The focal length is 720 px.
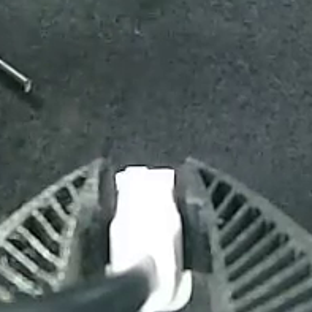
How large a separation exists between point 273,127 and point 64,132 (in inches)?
2.46

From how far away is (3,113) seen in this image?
8.51 inches

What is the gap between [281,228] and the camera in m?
0.110

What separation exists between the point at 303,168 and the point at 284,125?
0.014 meters

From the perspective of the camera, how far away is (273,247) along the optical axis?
0.358 ft

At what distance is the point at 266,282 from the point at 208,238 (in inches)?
0.60

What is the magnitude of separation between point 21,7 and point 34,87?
0.028 metres

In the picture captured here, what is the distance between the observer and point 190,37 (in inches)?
8.86

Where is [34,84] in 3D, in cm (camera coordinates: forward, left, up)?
(21.9, 3.7, 2.2)

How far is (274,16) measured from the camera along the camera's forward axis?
0.747 feet

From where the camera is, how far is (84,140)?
21.4 centimetres

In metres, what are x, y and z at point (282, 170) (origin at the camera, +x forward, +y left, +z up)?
(0.212, -0.037, -0.004)

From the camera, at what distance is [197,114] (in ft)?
0.712

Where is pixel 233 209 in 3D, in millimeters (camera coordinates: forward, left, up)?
(121, -13, -9)

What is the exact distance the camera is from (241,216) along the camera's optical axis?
116 mm

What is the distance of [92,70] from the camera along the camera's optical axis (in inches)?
8.69

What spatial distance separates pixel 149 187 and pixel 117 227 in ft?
0.036

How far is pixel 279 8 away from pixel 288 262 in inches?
5.50
